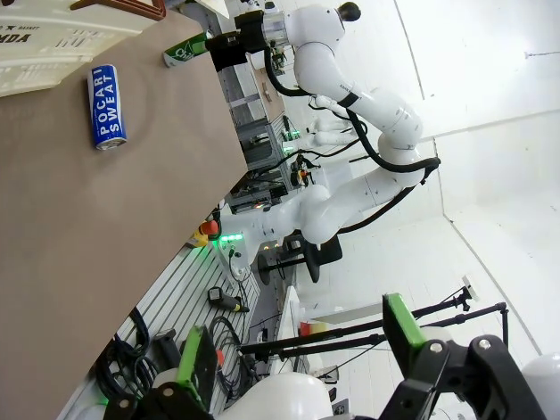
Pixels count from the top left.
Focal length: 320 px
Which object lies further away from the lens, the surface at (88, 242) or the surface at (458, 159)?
the surface at (458, 159)
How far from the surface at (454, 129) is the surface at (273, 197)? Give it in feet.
around 9.0 feet
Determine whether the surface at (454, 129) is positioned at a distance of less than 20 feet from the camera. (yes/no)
yes
